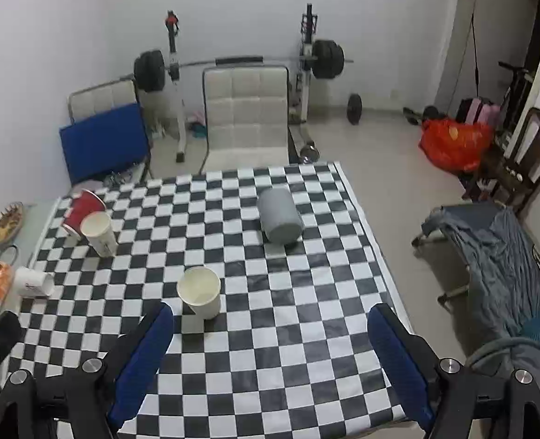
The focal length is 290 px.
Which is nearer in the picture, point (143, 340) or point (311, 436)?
point (143, 340)

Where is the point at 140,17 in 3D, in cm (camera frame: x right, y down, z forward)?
(-101.7, -160.0, 167.8)

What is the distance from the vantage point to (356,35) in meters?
2.112

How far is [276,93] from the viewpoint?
4.271 feet

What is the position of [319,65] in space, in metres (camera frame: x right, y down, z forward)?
(0.379, -1.187, 1.965)

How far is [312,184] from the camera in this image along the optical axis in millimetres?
810

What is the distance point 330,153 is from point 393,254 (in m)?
1.025

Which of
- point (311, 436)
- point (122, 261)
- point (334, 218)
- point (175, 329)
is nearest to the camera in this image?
point (311, 436)

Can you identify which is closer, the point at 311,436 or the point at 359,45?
the point at 311,436

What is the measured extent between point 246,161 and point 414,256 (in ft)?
3.626

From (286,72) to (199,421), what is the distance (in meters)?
1.352

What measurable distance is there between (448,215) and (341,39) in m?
1.781

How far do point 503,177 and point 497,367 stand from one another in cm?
125.3

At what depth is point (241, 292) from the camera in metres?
0.576

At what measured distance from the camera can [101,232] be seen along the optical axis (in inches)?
22.33

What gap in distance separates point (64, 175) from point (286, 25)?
6.507ft

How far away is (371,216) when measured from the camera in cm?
177.0

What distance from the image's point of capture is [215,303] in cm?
49.3

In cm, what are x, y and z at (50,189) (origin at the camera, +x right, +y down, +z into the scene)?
(-106.0, -15.5, 108.8)

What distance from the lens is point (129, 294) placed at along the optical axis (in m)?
0.560

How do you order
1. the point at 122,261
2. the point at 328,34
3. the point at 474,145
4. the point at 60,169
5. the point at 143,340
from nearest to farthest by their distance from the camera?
the point at 143,340
the point at 122,261
the point at 60,169
the point at 474,145
the point at 328,34

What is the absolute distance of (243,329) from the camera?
1.702ft
